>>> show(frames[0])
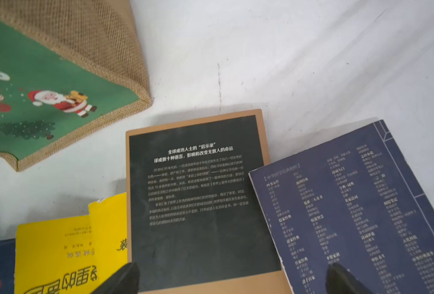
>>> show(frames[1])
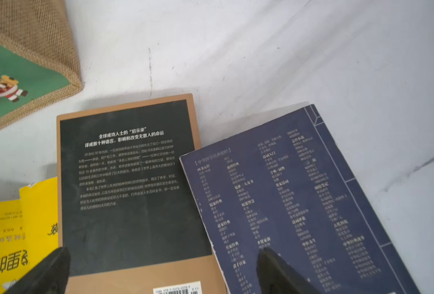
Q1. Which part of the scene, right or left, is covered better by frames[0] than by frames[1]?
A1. Left

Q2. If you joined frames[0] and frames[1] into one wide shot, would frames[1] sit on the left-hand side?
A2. No

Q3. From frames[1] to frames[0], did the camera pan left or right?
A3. Left

